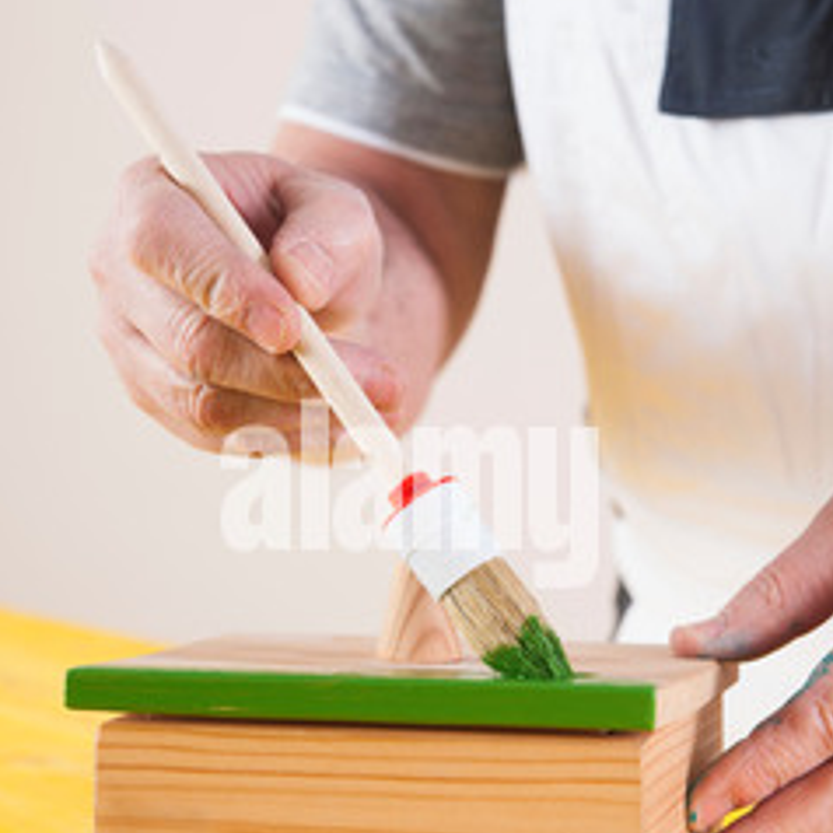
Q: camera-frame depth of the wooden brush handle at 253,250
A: around 110.0 centimeters
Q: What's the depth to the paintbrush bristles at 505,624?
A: around 99.3 centimeters
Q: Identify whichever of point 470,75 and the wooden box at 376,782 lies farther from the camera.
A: point 470,75
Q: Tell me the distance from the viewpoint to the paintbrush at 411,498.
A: around 102.4 centimeters
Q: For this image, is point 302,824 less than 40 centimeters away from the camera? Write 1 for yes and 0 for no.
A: 0
